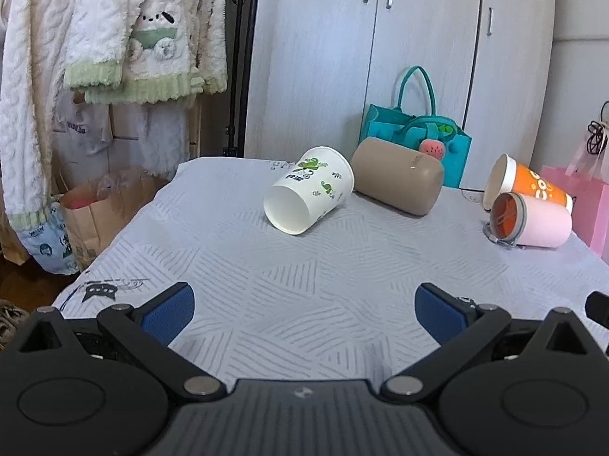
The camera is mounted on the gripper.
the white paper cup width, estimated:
5.5 centimeters
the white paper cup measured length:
9.9 centimeters
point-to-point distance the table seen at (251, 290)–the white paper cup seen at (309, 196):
10.5 centimeters
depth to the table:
24.1 centimeters
